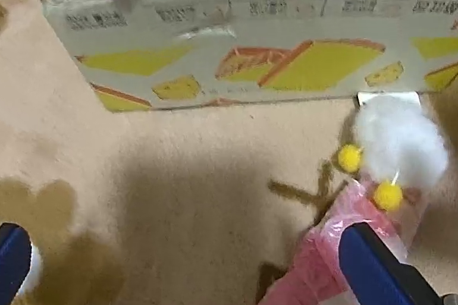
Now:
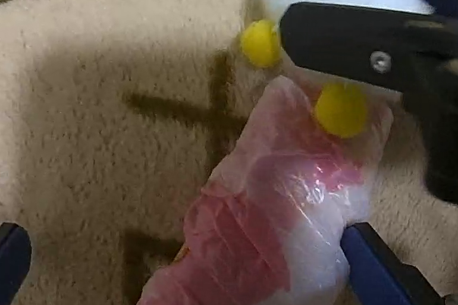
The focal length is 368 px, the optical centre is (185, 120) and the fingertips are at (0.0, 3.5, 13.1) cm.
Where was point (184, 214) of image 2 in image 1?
[294, 252]
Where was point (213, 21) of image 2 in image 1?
[321, 141]
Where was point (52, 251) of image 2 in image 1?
[212, 271]
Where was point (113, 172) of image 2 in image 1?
[257, 227]
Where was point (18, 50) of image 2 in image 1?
[195, 142]
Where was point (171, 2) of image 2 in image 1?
[297, 126]
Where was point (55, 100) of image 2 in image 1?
[223, 179]
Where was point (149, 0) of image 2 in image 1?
[284, 123]
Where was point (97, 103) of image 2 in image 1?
[250, 184]
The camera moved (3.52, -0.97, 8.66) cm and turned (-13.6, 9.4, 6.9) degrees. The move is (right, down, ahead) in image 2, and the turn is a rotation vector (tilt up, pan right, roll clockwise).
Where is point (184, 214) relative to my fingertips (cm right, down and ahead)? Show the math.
In image 1: (294, 252)
Lens distortion: too large to triangulate
Depth ≈ 11.9 cm
Right of the camera = (x − centre x) × depth / focal length = (184 − 185) × 11.9 / 368 = 0.0 cm
Down from the camera = (y − centre y) × depth / focal length = (214 − 120) × 11.9 / 368 = 3.0 cm
Offset = (right, down, depth) − fingertips = (0.0, 3.0, 11.9) − (0.0, 3.5, 13.1) = (0.0, -0.5, -1.2) cm
Would closing now pinch that exact spot? yes
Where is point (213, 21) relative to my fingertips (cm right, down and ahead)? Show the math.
In image 1: (321, 141)
Lens distortion: too large to triangulate
Depth ≈ 13.5 cm
Right of the camera = (x − centre x) × depth / focal length = (213 − 185) × 13.5 / 368 = 1.0 cm
Down from the camera = (y − centre y) × depth / focal length = (21 − 120) × 13.5 / 368 = -3.6 cm
Offset = (right, down, depth) − fingertips = (1.0, -3.6, 13.5) − (0.0, 3.5, 13.1) = (1.0, -7.1, 0.4) cm
Would closing now pinch that exact spot? no
